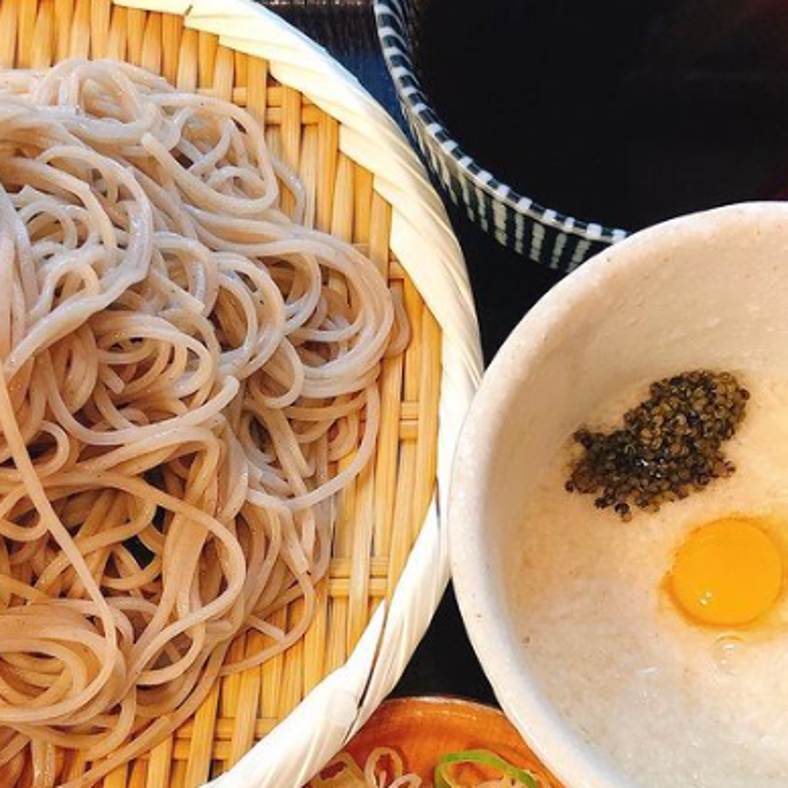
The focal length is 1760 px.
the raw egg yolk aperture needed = 2.5 cm.
